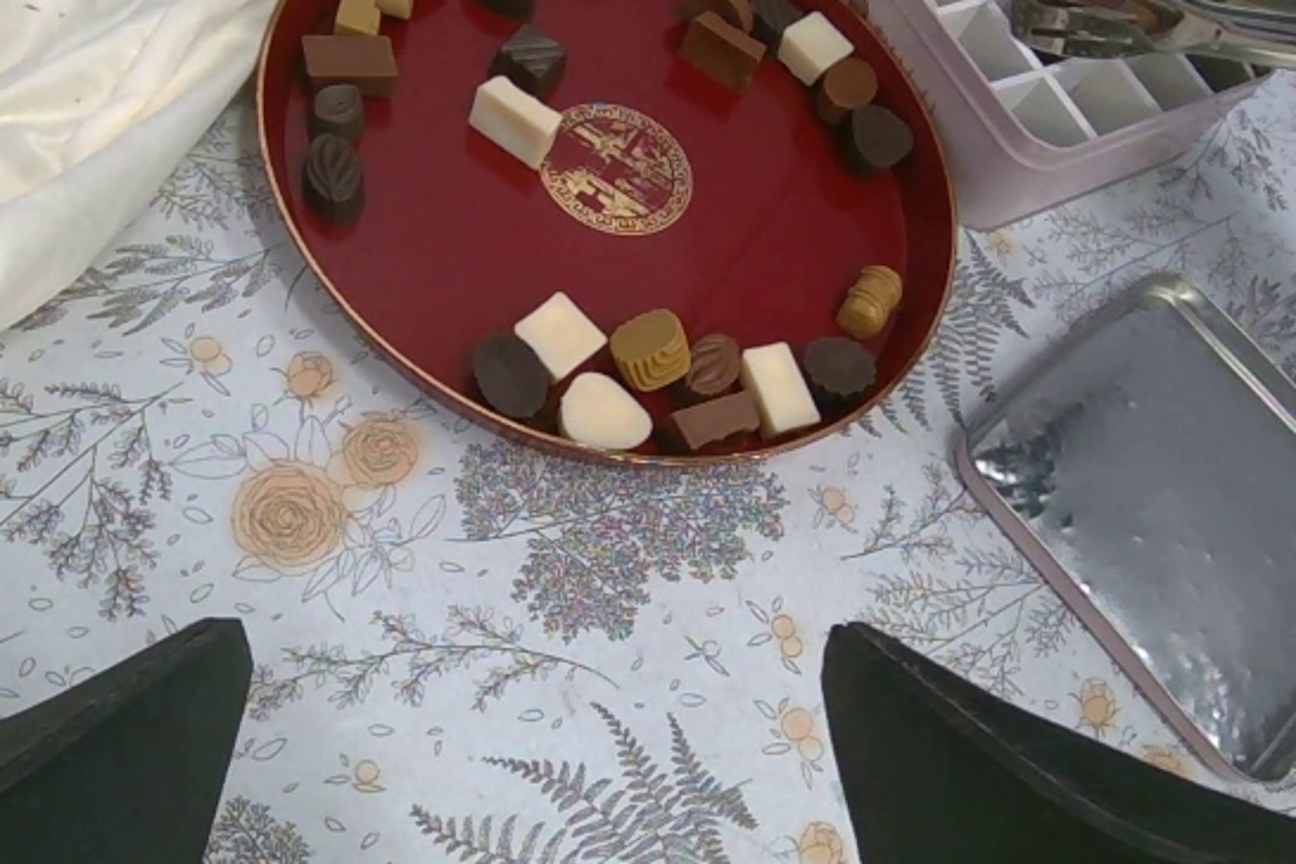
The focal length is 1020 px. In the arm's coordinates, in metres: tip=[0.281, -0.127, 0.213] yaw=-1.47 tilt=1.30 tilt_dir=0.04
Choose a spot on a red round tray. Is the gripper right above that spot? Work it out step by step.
Red round tray: pixel (466, 245)
Going straight down, the gripper lands at: (405, 813)
Gap right in the picture ≈ 0.009 m
Gap up in the picture ≈ 0.220 m
Picture right, in the arm's axes = (cos(yaw), sin(yaw)) = (cos(-1.47), sin(-1.47)) = (0.101, -0.995)
Picture up, in the arm's axes = (-sin(yaw), cos(yaw)) = (0.995, 0.101)
Move = gap right · picture right + gap up · picture up = 0.009 · (0.101, -0.995) + 0.220 · (0.995, 0.101) = (0.220, 0.013) m
New position = tip + move = (0.281, -0.127) + (0.220, 0.013) = (0.501, -0.114) m
Length of the move = √(0.220² + 0.013²) = 0.220 m
Lined up (within 0.02 m)? 0.220 ≥ 0.02, so no
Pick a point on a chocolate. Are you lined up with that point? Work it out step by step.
Chocolate: pixel (333, 174)
Going straight down, the gripper lands at: (405, 813)
Gap right in the picture ≈ -0.045 m
Gap up in the picture ≈ 0.233 m
Picture right, in the arm's axes = (cos(yaw), sin(yaw)) = (cos(-1.47), sin(-1.47)) = (0.101, -0.995)
Picture up, in the arm's axes = (-sin(yaw), cos(yaw)) = (0.995, 0.101)
Move = gap right · picture right + gap up · picture up = -0.045 · (0.101, -0.995) + 0.233 · (0.995, 0.101) = (0.227, 0.068) m
New position = tip + move = (0.281, -0.127) + (0.227, 0.068) = (0.508, -0.059) m
Length of the move = √(0.227² + 0.068²) = 0.237 m
Lined up (within 0.02 m)? 0.237 ≥ 0.02, so no
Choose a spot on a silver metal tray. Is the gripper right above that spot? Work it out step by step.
Silver metal tray: pixel (1199, 513)
Going straight down, the gripper lands at: (405, 813)
Gap right in the picture ≈ 0.343 m
Gap up in the picture ≈ 0.139 m
Picture right, in the arm's axes = (cos(yaw), sin(yaw)) = (cos(-1.47), sin(-1.47)) = (0.101, -0.995)
Picture up, in the arm's axes = (-sin(yaw), cos(yaw)) = (0.995, 0.101)
Move = gap right · picture right + gap up · picture up = 0.343 · (0.101, -0.995) + 0.139 · (0.995, 0.101) = (0.173, -0.327) m
New position = tip + move = (0.281, -0.127) + (0.173, -0.327) = (0.454, -0.454) m
Length of the move = √(0.173² + (-0.327)²) = 0.370 m
Lined up (within 0.02 m)? 0.370 ≥ 0.02, so no
